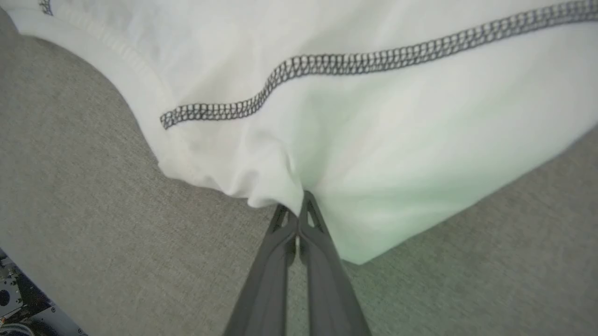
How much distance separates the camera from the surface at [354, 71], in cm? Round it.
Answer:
Looks like 10 cm.
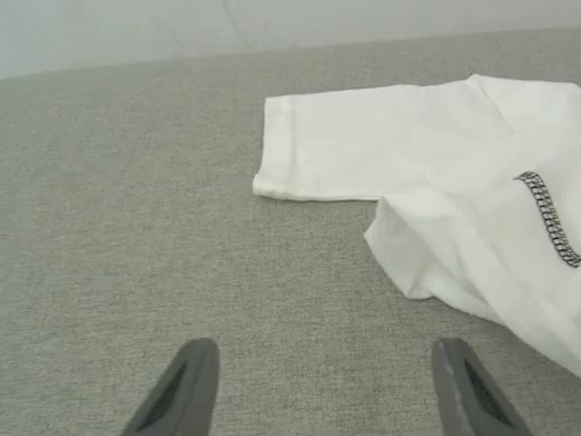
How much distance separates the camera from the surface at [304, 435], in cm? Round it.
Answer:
Looks like 19 cm.
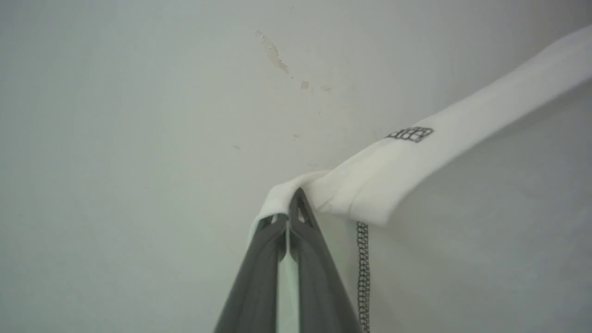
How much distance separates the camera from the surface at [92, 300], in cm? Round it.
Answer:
Looks like 50 cm.
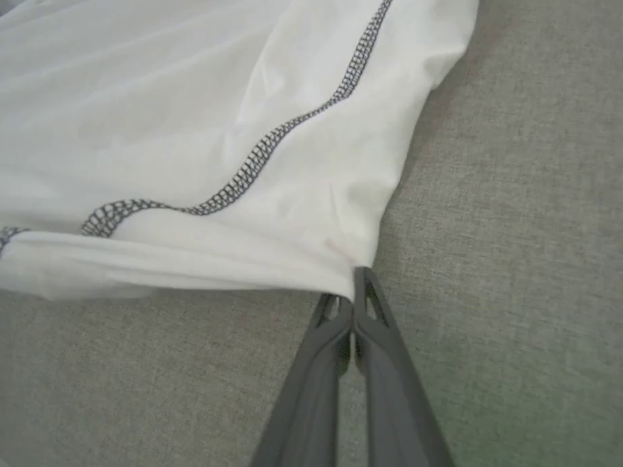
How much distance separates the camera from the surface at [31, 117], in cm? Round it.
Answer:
Looks like 24 cm.
